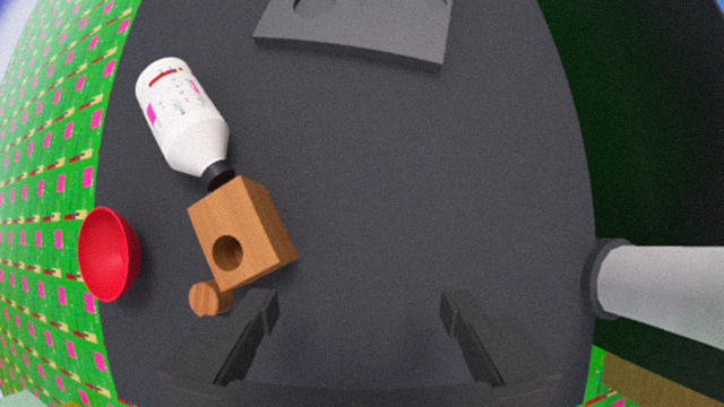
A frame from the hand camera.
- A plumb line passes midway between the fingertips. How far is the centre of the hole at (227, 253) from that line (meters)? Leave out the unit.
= 0.11
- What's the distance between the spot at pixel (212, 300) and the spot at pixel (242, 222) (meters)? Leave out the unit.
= 0.09
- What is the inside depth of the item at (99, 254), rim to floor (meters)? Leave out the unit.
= 0.05
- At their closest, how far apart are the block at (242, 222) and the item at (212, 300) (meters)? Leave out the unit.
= 0.02
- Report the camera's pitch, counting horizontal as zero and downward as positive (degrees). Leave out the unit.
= 83
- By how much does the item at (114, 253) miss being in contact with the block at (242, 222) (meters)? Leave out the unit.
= 0.09
